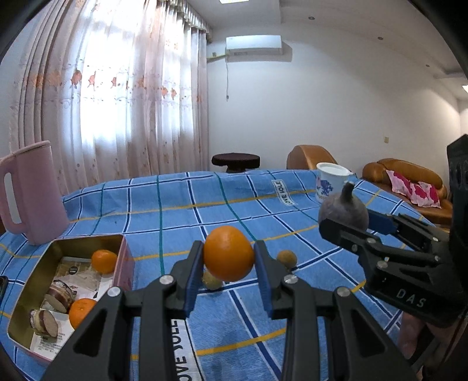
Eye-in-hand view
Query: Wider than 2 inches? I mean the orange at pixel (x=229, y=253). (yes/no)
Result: no
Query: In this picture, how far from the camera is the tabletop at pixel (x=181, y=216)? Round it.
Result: approx. 14 inches
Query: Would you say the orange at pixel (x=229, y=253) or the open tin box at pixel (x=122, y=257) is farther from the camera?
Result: the open tin box
